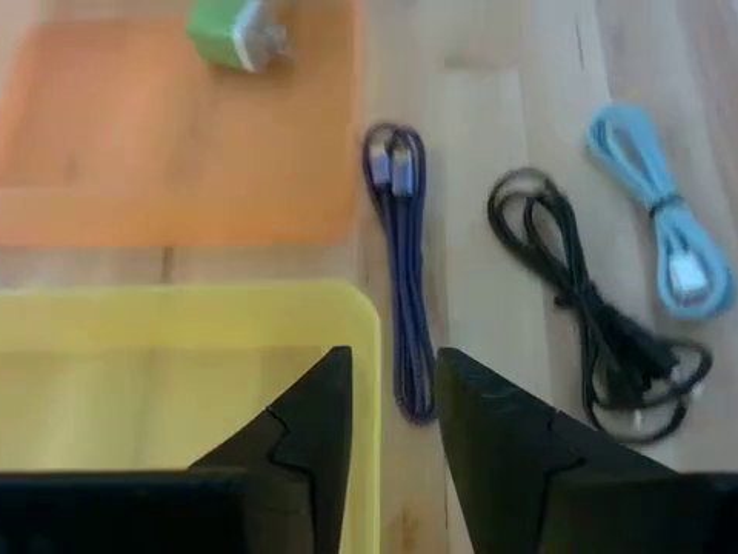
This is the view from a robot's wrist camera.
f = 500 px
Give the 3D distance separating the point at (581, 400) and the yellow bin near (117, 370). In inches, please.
approx. 8.2 inches
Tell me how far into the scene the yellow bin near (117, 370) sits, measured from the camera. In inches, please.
approx. 8.9 inches
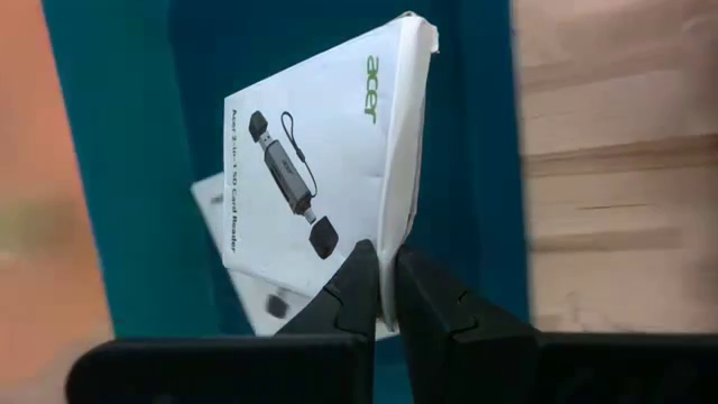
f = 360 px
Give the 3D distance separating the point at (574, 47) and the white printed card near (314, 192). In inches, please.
approx. 5.8 inches
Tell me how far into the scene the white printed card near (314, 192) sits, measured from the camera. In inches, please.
approx. 5.1 inches
